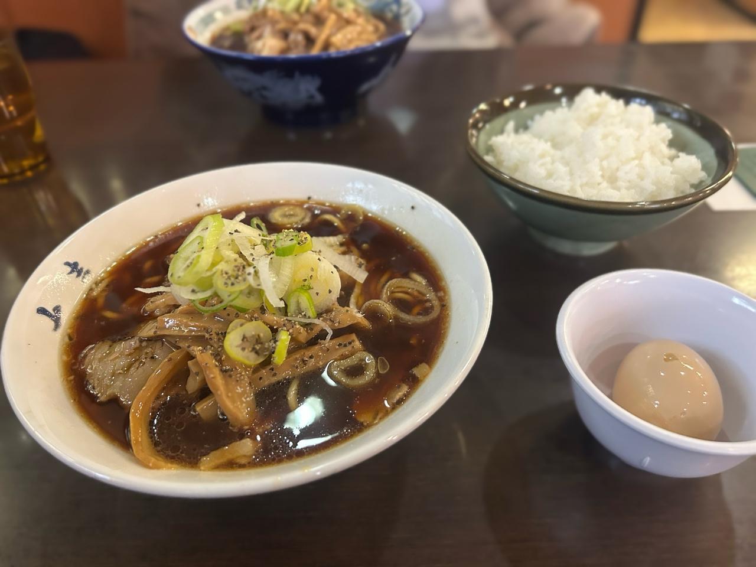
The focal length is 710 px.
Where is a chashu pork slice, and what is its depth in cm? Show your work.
Location: (123, 367)
Endpoints: (87, 384), (167, 345)
Span in pixels = √((167 − 87)² + (384 − 345)²) = 89 px
Real span ≈ 4.0 cm
Depth = focal length × real span / span in pixels = 710 × 4.0 / 89 = 31.9 cm
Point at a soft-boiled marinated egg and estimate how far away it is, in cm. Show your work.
Location: (670, 388)
Endpoints: (623, 359), (721, 420)
Span in pixels = √((721 − 623)² + (420 − 359)²) = 115 px
Real span ≈ 5.0 cm
Depth = focal length × real span / span in pixels = 710 × 5.0 / 115 = 30.9 cm
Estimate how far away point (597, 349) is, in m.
0.343
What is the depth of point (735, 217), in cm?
45.6
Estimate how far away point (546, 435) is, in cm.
33.3
